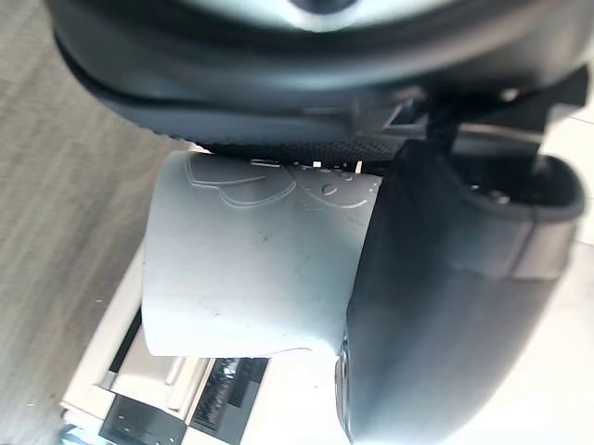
1. Please tell me the depth of the point at 203,197 as seen from the camera. (in metres) Roughly is fine.
~0.08 m
2. distance from the point at 472,93 to the point at 203,197, in metres? Roughly is fine.
~0.07 m
3. depth from camera for the cup at 251,269
(in metres) Roughly is fine.
~0.08 m
4. Depth-wise, the point at 235,265 or the point at 382,128: which comes first?
the point at 382,128
5. In terms of distance to the camera, which is greater: the point at 472,93 or the point at 176,224?
the point at 176,224
6. Estimate how far from the lens the point at 161,298 is. (in metres) Roughly is fine.
~0.07 m
